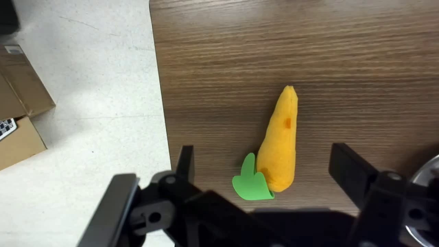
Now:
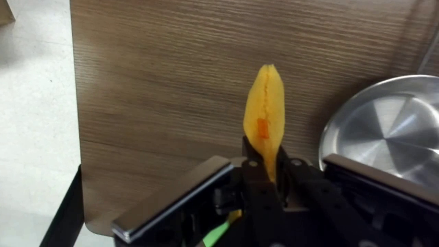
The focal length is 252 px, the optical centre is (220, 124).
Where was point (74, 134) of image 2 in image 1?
hidden
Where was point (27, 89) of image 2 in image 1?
[72, 163]
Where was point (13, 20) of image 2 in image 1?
[54, 106]
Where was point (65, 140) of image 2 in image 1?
hidden
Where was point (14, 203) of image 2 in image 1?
out of view
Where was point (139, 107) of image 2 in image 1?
[231, 197]
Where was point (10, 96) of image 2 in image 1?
[57, 172]
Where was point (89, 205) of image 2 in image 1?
out of view
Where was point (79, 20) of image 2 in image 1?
[177, 141]
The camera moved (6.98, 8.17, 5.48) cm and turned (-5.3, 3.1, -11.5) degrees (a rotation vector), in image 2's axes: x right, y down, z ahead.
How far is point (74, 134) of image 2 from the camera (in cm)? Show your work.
In image 1: hidden, so can't triangulate
Estimated depth: about 117.0 cm
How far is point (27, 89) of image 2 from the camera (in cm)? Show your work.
In image 1: (72, 163)
Lens distortion: small
With the camera's turn undone = (72, 163) rotated by (5.3, -3.1, 11.5) degrees = (51, 108)
Parallax in x = 51 - 27 = 24 px
Pixels from centre = 51 - 220 = -169 px
Depth = (focal length * move right - pixels from centre * move ahead) / parallax = (252 * 6.98 - (-169) * 5.48) / 24 = (1758.96 - (-926.12)) / 24 = 2685.08 / 24 = 111.9 cm
